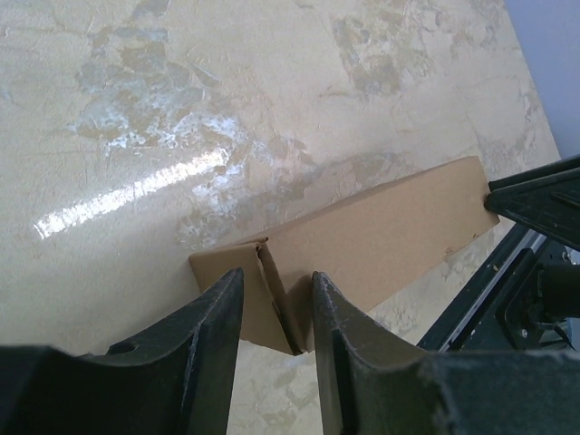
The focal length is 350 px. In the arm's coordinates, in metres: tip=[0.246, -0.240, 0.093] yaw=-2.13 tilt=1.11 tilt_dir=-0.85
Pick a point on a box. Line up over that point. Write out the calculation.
Box: pixel (377, 239)
Where the gripper would land: (276, 278)
Offset right in the picture ≈ 0.054 m
Offset up in the picture ≈ 0.020 m
Picture right, in the arm's axes = (cos(yaw), sin(yaw)) = (cos(-2.13), sin(-2.13)) = (-0.531, -0.848)
Picture up, in the arm's axes = (-sin(yaw), cos(yaw)) = (0.848, -0.531)
Move = offset right · picture right + offset up · picture up = 0.054 · (-0.531, -0.848) + 0.020 · (0.848, -0.531) = (-0.012, -0.056) m
Goal = tip + move = (0.246, -0.240) + (-0.012, -0.056) = (0.234, -0.296) m
Distance to move = √((-0.012)² + (-0.056)²) = 0.057 m
Lined up already (within 0.02 m)? 0.057 ≥ 0.02, so no
